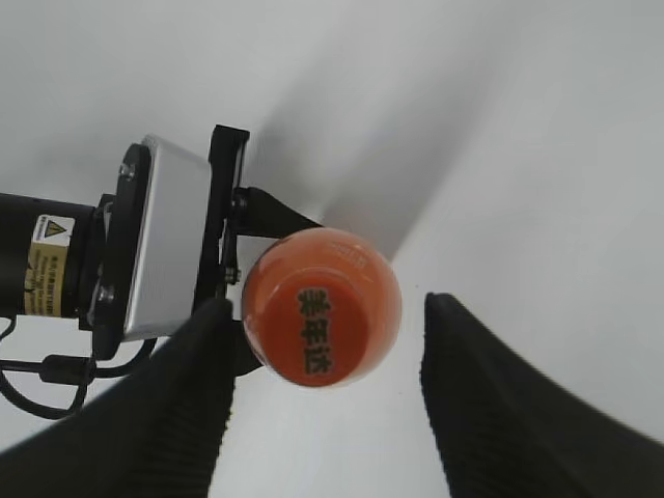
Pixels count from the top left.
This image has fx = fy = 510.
> What distance is point [80, 222] from the camera at?
1) 6.3 centimeters
2) 3.3 centimeters
3) 23.5 centimeters
4) 12.2 centimeters
3)
> Point [244, 378] — depth?
1) 72.4 centimeters
2) 36.6 centimeters
2)
> i need the depth for point [173, 425]
1) 4.7 centimeters
2) 7.9 centimeters
2)
> Is point [435, 209] less than 20 centimeters from the camera?
1) Yes
2) No
2)
> Which is the closer of the two, point [570, 172] or point [359, 288]?
1) point [359, 288]
2) point [570, 172]
1)
> Let me know the depth of point [615, 385].
1) 17.3 centimeters
2) 74.9 centimeters
3) 8.3 centimeters
4) 36.0 centimeters
4)
> Any idea how far point [359, 288] is from point [244, 378]?
1) 24.7 centimeters
2) 14.2 centimeters
3) 4.7 centimeters
4) 8.2 centimeters
1)
